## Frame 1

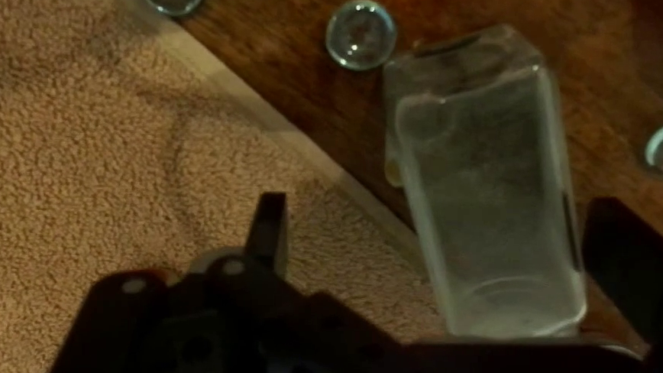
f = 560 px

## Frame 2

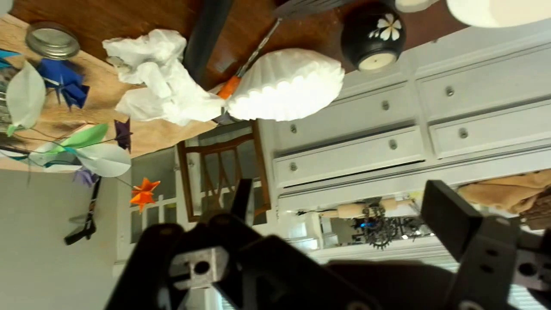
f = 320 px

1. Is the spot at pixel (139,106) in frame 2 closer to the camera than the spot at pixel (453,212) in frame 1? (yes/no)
No
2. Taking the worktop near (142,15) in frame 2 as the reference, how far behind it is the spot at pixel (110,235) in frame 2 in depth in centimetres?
191.3 cm
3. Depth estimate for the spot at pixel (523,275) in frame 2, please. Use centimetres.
11.4 cm
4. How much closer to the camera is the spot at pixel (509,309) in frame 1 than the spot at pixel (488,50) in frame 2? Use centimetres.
98.8 cm
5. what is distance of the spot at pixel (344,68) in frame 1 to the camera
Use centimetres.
17.3 cm
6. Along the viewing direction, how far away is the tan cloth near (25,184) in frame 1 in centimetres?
19.3 cm
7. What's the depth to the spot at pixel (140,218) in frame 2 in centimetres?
234.0 cm
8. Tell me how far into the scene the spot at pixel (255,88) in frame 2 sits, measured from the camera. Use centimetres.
35.8 cm
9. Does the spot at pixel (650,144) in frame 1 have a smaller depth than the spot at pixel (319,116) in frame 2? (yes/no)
Yes
